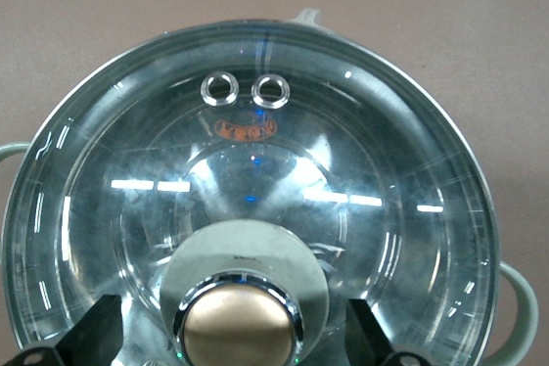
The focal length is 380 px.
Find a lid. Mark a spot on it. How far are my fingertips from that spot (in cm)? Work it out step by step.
Where the fingertips would meet: at (234, 318), depth ≈ 16.4 cm
Lid: at (276, 124), depth ≈ 17.2 cm
Ahead = object depth - fingertip depth = 17.2 - 16.4 = 0.8 cm
Right of the fingertips ≈ 1.8 cm
Down from the fingertips ≈ -8.5 cm
Total distance = √(ahead² + right² + down²) = √(0.8² + 1.8² + (-8.5)²) = 8.7 cm
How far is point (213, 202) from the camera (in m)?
0.169
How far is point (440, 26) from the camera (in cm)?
29.4
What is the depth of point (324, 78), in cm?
16.8
